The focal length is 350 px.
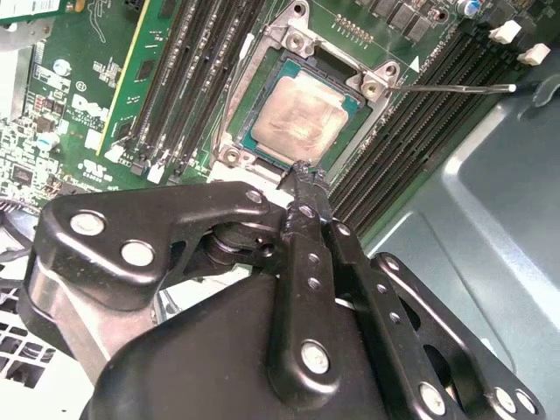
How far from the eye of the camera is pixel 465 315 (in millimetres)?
158

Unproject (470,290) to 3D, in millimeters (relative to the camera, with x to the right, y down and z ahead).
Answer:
(90, 38, 161)

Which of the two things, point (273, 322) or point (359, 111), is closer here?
point (273, 322)

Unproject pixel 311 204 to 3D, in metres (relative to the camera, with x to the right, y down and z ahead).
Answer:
(0.013, -0.002, 0.136)

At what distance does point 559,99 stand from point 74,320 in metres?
0.212

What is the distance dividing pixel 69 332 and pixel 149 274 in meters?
0.018

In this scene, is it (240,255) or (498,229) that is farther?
(498,229)

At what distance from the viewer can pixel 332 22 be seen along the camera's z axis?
0.547 ft

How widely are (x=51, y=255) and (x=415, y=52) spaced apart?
0.592 feet

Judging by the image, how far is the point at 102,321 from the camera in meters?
0.062

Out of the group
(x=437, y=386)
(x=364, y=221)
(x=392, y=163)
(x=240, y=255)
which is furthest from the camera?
(x=364, y=221)

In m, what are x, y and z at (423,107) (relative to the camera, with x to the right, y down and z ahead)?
(0.079, -0.055, 0.189)

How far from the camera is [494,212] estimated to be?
0.170 meters

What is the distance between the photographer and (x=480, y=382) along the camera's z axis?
0.275ft

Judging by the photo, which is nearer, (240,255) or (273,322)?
(273,322)

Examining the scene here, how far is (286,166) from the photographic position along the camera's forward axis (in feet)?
0.678

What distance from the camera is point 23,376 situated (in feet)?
0.704

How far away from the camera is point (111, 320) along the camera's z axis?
6.3 centimetres

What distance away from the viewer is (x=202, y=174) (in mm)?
214

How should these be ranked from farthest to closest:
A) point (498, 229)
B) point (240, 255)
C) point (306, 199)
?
1. point (498, 229)
2. point (306, 199)
3. point (240, 255)

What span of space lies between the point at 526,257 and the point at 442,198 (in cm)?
6.3

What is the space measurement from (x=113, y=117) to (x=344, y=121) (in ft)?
0.379

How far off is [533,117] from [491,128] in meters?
0.022
